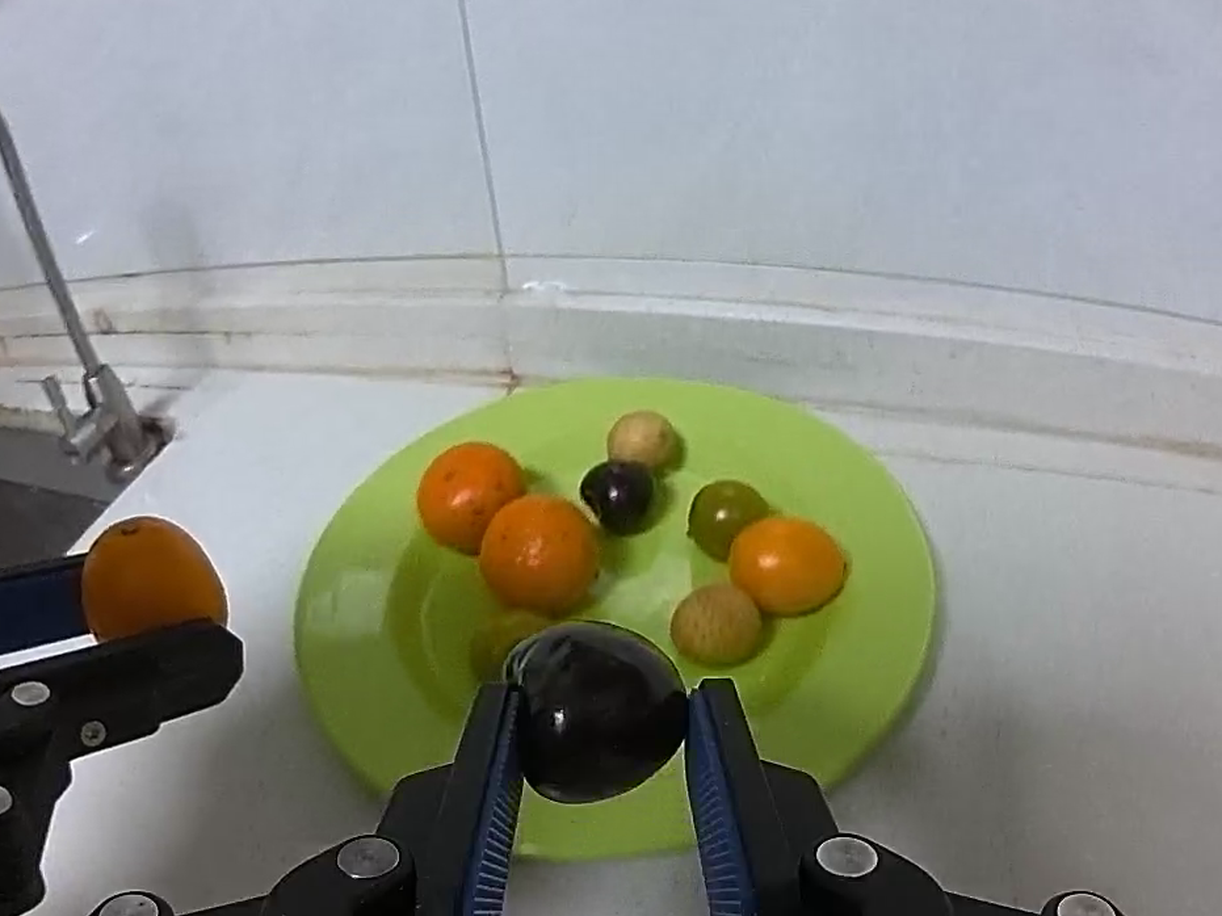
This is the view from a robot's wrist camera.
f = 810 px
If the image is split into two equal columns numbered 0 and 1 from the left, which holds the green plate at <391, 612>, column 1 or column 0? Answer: column 0
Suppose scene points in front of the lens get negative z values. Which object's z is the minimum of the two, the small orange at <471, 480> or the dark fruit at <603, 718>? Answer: the small orange
